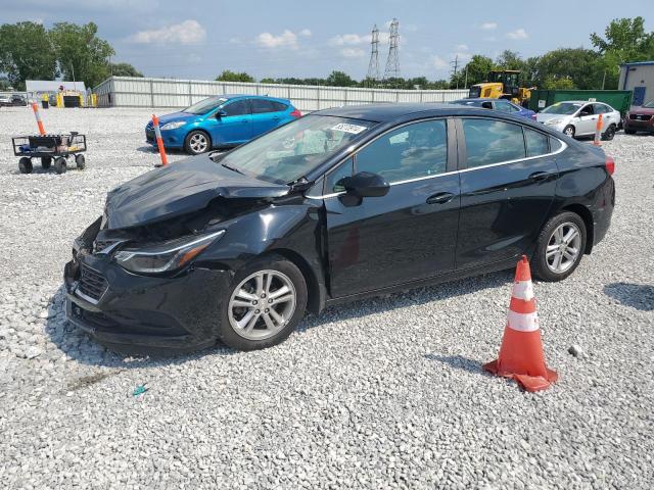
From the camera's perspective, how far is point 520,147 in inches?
187

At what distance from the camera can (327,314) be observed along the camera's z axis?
4363 mm

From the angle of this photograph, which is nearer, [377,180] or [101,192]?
[377,180]

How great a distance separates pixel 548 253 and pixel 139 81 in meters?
44.0

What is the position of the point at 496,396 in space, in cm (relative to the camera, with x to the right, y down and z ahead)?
(101, 91, 325)

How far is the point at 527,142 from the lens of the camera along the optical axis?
4.80 m

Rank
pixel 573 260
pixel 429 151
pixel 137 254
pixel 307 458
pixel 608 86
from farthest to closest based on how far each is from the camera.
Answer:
pixel 608 86
pixel 573 260
pixel 429 151
pixel 137 254
pixel 307 458

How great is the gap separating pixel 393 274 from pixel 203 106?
11912 millimetres

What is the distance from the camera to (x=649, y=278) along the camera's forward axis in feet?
17.3

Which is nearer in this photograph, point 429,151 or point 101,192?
point 429,151

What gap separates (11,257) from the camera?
5730 mm

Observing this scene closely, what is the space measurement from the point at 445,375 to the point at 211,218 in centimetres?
182

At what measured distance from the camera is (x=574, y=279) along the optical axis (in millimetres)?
5203

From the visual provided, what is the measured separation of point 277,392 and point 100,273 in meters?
1.35

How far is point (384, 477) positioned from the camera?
2.59 metres

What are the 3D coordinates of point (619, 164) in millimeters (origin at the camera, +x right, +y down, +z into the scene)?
(7279, -1994, 13531)

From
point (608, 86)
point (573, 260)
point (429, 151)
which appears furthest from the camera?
point (608, 86)

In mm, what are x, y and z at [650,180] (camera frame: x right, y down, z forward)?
(6598, -1324, 11102)

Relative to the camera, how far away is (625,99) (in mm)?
26219

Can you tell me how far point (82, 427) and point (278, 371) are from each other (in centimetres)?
117

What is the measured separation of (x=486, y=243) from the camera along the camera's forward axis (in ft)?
14.8

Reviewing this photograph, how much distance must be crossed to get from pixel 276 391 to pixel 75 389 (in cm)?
122

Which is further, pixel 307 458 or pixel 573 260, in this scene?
pixel 573 260
